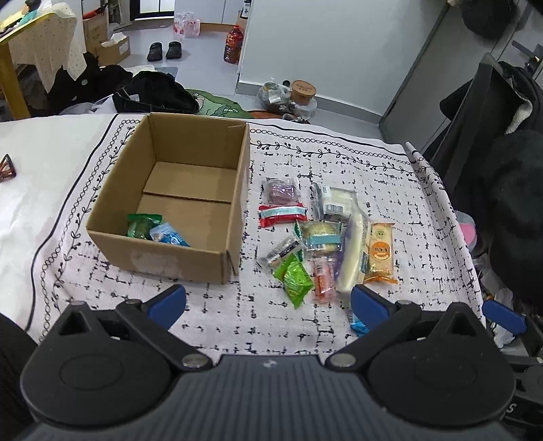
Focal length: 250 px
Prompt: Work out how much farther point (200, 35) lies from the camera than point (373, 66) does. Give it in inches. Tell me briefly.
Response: Depth difference is 23.5 inches.

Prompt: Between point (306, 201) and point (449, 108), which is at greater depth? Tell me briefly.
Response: That's point (449, 108).

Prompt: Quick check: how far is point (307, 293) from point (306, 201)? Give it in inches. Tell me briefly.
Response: That's roughly 5.8 inches.

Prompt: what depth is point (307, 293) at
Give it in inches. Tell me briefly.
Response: Maybe 12.4 inches.

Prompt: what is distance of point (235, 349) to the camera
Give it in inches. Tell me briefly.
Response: Maybe 10.3 inches.

